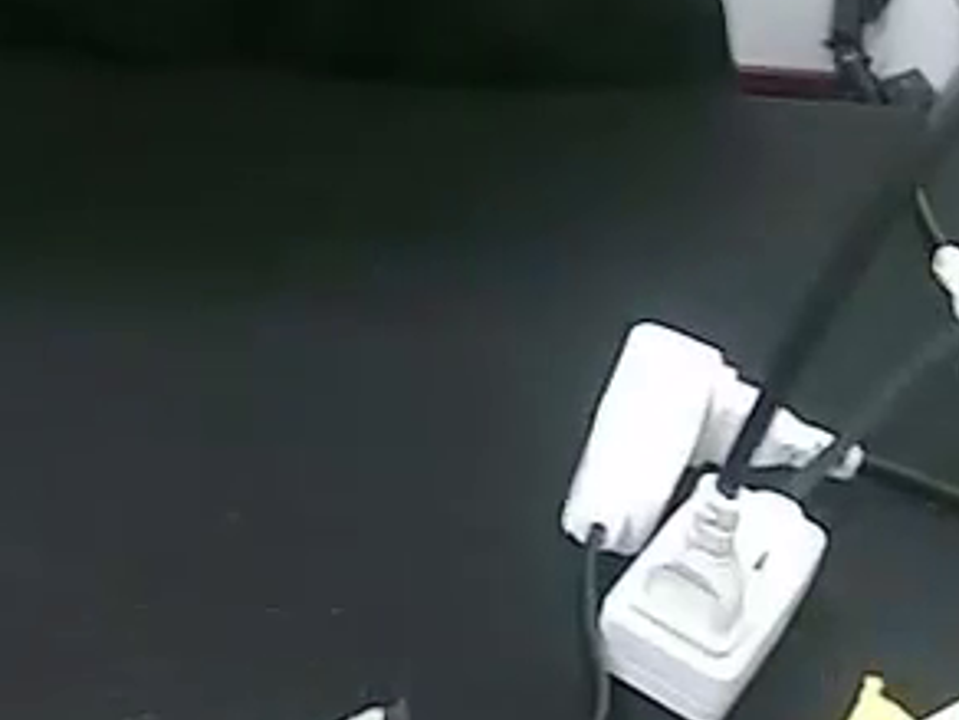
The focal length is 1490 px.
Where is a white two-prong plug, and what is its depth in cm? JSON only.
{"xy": [707, 596], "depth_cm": 28.0}
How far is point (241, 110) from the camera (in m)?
0.432
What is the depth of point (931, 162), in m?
0.224
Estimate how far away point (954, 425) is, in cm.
37.2
